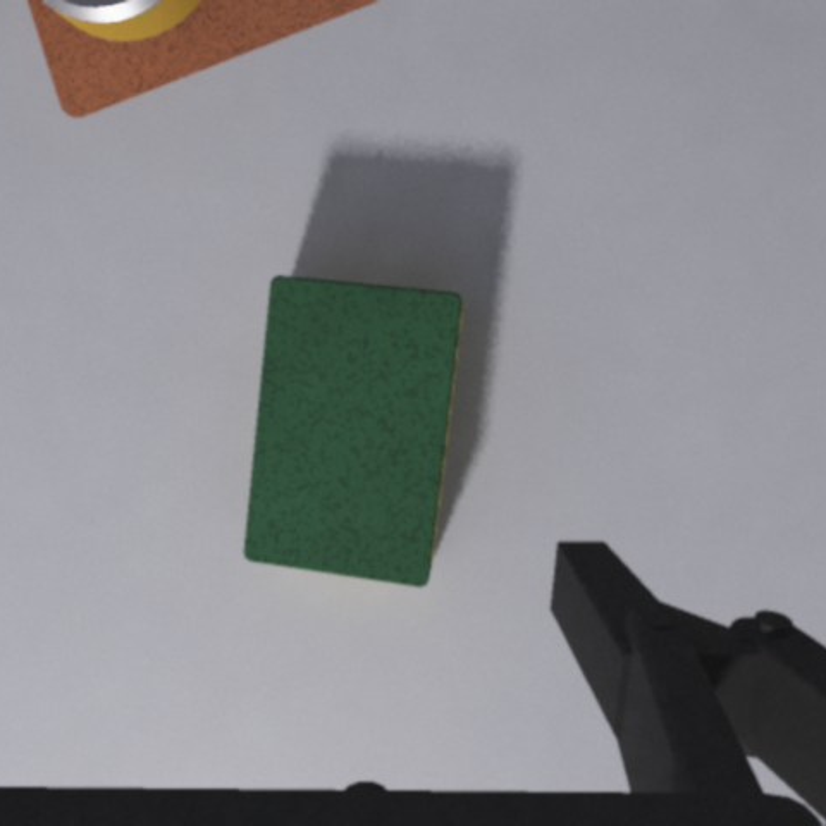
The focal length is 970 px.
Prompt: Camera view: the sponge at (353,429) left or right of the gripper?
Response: right

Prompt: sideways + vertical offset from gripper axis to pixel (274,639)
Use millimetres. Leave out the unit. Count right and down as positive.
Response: +3, +155

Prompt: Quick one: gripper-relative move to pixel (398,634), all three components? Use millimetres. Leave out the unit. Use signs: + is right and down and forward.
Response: +56, +147, +226

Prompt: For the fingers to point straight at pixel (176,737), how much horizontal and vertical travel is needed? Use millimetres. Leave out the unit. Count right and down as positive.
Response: -42, +204

